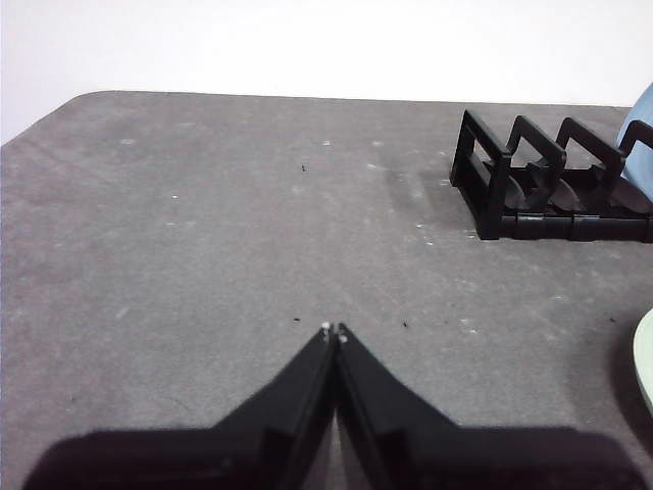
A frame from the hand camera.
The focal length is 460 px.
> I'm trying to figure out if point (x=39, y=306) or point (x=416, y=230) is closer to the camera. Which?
Point (x=39, y=306)
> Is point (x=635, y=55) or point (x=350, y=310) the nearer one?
Point (x=350, y=310)
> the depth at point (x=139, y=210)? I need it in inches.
16.5 in
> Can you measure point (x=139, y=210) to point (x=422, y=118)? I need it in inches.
16.7 in
